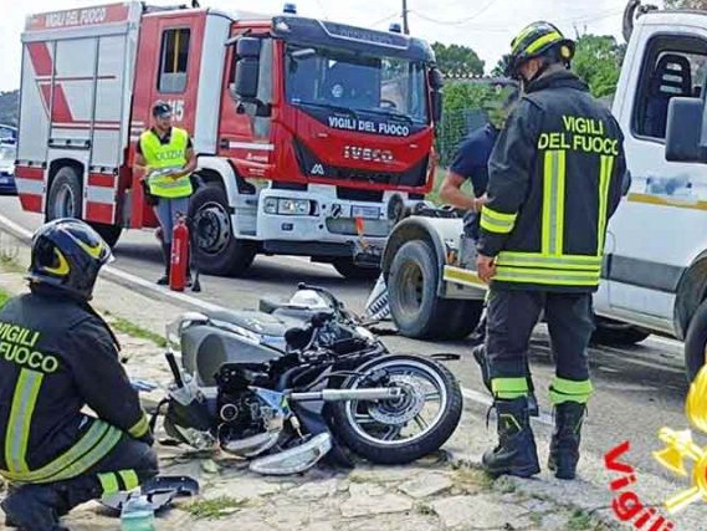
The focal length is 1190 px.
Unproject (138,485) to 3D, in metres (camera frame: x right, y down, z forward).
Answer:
(-0.88, 0.90, 4.92)

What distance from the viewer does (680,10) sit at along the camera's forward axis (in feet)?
24.1

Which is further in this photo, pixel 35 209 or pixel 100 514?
pixel 35 209

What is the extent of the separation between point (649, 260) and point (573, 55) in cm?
212

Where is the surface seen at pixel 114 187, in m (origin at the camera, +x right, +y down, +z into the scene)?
(-2.95, -0.97, 14.79)

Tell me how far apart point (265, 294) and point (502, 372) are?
687 cm

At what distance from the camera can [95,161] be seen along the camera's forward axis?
50.2 ft

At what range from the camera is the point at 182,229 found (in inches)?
463

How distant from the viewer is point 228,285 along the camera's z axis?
41.1ft

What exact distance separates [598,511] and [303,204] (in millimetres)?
8196

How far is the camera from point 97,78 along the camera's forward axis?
604 inches

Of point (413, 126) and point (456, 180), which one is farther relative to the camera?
point (413, 126)

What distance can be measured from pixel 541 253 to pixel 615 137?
0.62 m

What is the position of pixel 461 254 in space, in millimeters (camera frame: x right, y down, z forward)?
(791, -82, 8732)

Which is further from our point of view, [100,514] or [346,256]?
[346,256]

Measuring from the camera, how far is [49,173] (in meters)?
16.4

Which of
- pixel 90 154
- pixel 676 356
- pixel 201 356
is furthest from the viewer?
pixel 90 154

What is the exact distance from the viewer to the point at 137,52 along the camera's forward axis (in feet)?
47.6

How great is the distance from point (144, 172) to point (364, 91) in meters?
2.52

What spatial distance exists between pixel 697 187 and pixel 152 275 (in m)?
7.64

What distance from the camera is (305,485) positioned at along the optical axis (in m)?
5.31

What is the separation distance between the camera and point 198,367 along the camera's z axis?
6.10 meters

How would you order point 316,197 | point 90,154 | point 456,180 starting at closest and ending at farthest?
point 456,180, point 316,197, point 90,154
